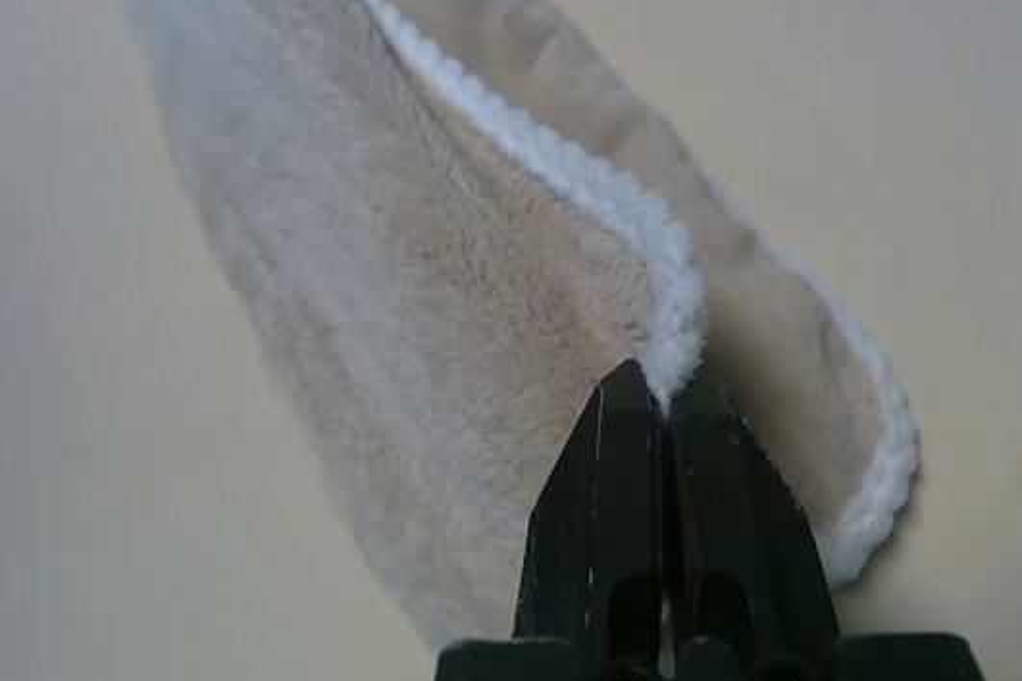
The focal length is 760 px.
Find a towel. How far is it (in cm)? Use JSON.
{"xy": [455, 224], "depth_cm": 17.7}
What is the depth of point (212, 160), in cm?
21.7
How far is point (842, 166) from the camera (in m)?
0.216
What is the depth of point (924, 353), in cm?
18.4
